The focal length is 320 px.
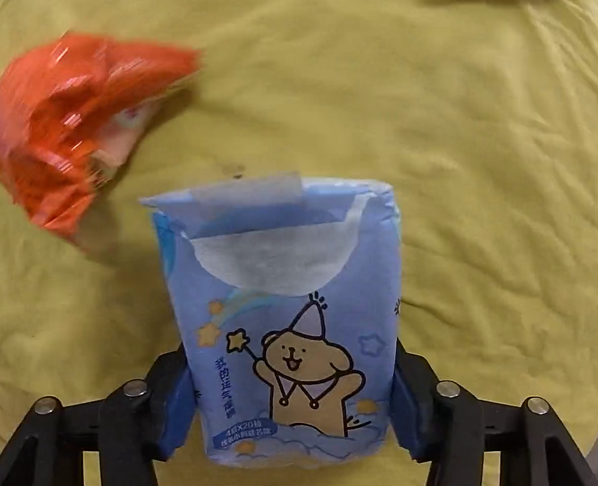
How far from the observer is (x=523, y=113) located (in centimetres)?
8.9

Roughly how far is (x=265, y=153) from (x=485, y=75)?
0.08 metres

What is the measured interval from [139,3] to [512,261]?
164mm

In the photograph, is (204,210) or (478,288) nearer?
(204,210)

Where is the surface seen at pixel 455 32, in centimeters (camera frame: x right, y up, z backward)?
(5.5, 7.2, -8.5)

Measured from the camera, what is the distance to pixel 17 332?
0.318ft

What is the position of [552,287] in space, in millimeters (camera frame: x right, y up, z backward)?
(101, -18, -100)

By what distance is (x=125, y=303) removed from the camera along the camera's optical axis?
97mm

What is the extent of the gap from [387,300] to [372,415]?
3.7 centimetres

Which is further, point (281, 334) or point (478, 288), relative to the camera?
point (478, 288)

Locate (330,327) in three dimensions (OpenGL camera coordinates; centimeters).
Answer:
(0.8, -2.1, -7.8)

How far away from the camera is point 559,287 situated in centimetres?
10.0

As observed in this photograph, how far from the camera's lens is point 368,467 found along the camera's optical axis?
111 mm

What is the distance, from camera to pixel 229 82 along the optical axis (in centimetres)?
8.9

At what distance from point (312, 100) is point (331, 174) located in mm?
23

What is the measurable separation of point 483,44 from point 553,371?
0.468ft

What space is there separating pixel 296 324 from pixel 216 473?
92 mm

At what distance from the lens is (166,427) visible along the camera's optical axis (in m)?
0.06

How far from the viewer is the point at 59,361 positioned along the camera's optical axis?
0.326 feet

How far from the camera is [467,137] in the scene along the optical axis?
0.09m

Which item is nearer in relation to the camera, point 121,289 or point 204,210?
point 204,210
